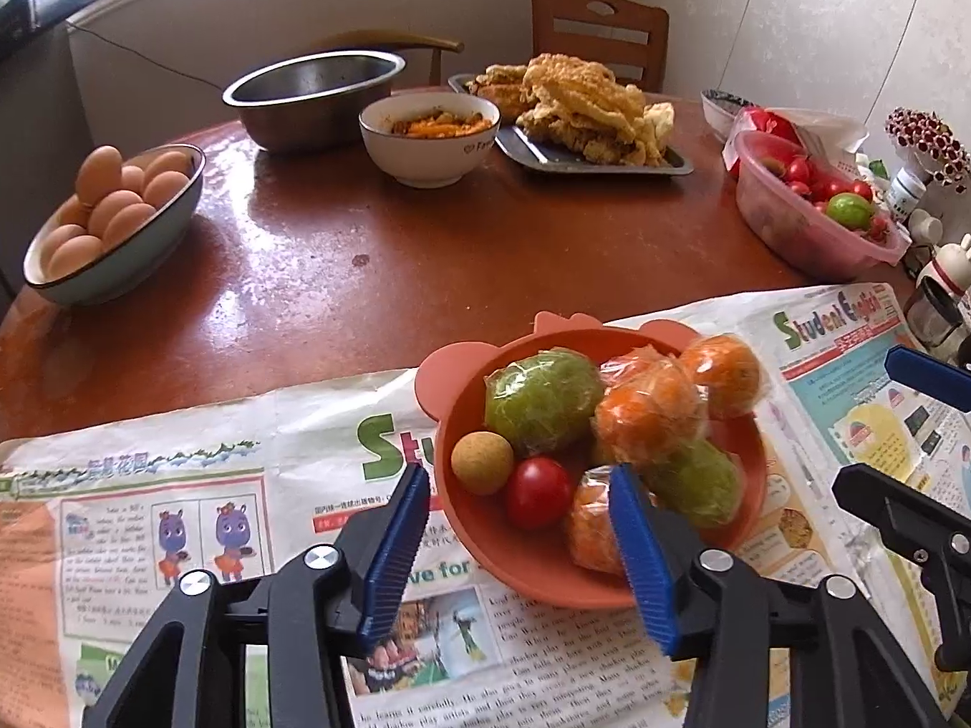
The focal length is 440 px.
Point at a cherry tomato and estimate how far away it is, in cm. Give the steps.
Location: (538, 489)
Endpoints: (505, 503), (570, 481)
Apparent size = √((570 − 505)² + (503 − 481)²) = 69 px
Actual size ≈ 2.7 cm
Distance from the camera = focal length × actual size / apparent size = 440 × 2.7 / 69 = 17.2 cm
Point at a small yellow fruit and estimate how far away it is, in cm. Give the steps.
Location: (482, 457)
Endpoints: (461, 439), (505, 483)
Apparent size = √((505 − 461)² + (483 − 439)²) = 62 px
Actual size ≈ 2.5 cm
Distance from the camera = focal length × actual size / apparent size = 440 × 2.5 / 62 = 17.7 cm
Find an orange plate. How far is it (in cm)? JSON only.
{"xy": [535, 563], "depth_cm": 16.5}
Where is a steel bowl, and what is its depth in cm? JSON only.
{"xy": [300, 104], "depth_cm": 29.1}
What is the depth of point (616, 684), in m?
0.15
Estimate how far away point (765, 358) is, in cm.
26.6
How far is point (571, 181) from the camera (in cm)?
37.1
